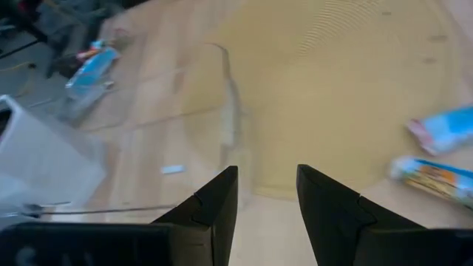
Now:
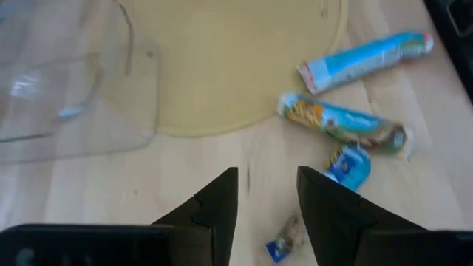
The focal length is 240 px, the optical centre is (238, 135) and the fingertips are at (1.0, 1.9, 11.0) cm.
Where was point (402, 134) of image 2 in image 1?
out of view
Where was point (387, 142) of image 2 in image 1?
out of view
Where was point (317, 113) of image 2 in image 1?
[448, 182]
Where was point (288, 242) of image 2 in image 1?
out of view
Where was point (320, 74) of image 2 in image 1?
[440, 134]
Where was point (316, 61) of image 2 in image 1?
[432, 119]
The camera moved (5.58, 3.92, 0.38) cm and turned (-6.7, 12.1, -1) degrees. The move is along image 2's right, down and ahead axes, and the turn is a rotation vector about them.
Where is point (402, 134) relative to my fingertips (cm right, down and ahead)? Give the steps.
Same point in image 1: out of view, so can't triangulate
Depth: about 22.2 cm
Right of the camera = (x - centre x) * depth / focal length = (402 - 238) * 22.2 / 240 = 15.2 cm
Down from the camera = (y - centre y) * depth / focal length = (134 - 135) * 22.2 / 240 = -0.1 cm
From the fingertips = (right, down, depth) - fingertips = (15.2, -0.1, 22.2) - (1.0, 1.9, 11.0) = (14.2, -2.0, 11.2) cm
Between the fingers? no
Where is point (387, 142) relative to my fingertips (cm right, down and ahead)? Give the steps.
Same point in image 1: out of view, so can't triangulate
Depth: about 22.3 cm
Right of the camera: about 14.0 cm
Down from the camera: about 0.7 cm
From the fingertips = (right, down, depth) - fingertips = (14.0, 0.7, 22.3) - (1.0, 1.9, 11.0) = (13.0, -1.2, 11.3) cm
Between the fingers? no
